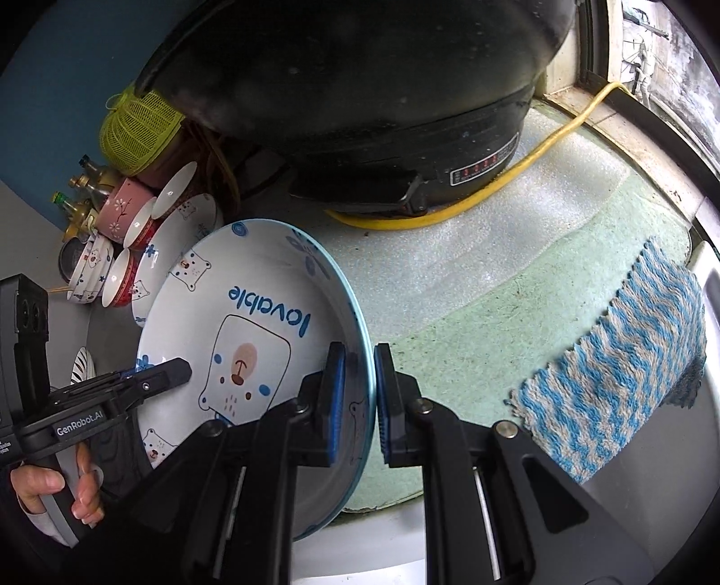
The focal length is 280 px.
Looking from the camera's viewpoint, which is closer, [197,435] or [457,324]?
[197,435]

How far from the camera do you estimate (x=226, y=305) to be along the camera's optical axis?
17.1 cm

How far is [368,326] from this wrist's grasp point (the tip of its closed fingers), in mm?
45

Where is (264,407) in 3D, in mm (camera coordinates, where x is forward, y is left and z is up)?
(137, 51, -68)

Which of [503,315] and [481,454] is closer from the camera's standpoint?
[481,454]

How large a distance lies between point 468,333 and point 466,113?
122 mm

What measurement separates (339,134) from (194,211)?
0.995 feet

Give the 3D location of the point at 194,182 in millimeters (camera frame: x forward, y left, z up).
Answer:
(320, 226, 145)

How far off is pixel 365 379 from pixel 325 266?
0.053 m

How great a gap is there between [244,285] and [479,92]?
0.556 feet

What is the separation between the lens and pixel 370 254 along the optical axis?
198mm

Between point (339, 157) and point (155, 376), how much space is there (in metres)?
0.177

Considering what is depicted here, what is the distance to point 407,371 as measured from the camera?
15.6cm

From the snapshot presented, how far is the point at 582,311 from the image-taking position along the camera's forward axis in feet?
0.430

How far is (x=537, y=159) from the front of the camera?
167mm

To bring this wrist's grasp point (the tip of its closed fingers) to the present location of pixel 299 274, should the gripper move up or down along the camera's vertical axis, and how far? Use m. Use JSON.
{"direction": "up", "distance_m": 0.043}

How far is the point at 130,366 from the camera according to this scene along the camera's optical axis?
0.297 metres

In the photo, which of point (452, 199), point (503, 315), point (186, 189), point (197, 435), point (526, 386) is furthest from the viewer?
point (186, 189)

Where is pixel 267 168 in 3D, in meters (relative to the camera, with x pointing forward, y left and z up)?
(0.306, 0.108, 0.144)

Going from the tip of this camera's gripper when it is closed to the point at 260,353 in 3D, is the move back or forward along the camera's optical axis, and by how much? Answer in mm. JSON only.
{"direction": "forward", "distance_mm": 21}

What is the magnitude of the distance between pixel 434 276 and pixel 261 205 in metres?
0.205

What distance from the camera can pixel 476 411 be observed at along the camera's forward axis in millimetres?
133

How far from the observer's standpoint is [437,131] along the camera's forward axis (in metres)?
0.115

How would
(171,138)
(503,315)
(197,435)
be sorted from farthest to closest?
(171,138) > (503,315) > (197,435)

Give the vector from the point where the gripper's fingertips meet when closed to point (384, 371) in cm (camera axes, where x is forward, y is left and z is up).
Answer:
(-3.5, -0.9, 0.6)

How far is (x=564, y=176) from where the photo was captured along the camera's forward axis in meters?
0.155
